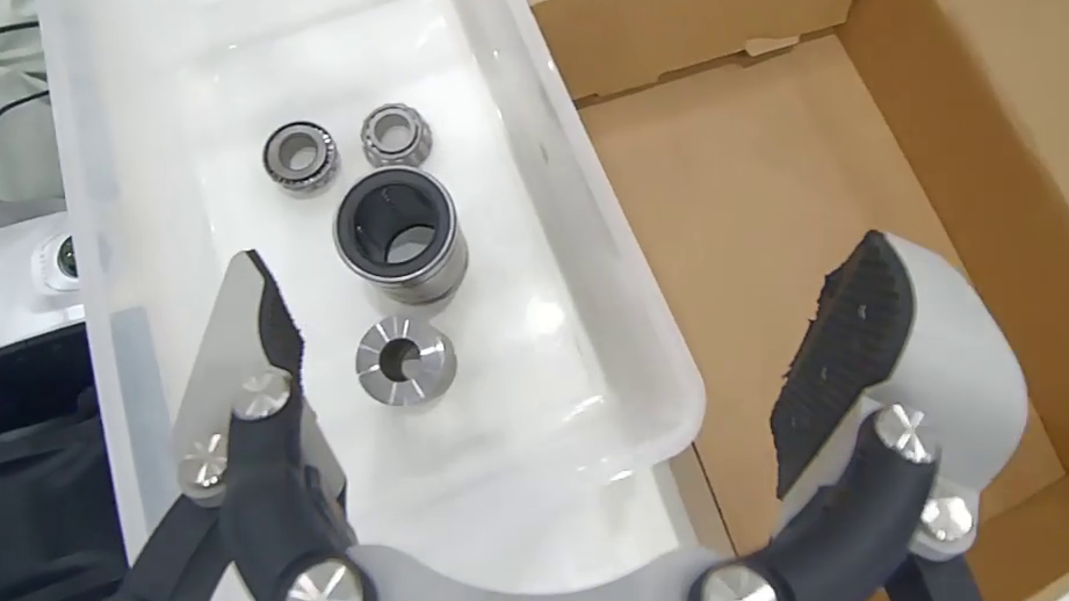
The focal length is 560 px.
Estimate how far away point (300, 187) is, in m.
0.29
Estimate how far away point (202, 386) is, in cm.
8.8
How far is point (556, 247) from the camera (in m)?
0.30
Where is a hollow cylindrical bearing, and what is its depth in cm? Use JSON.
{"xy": [300, 157], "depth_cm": 30.8}
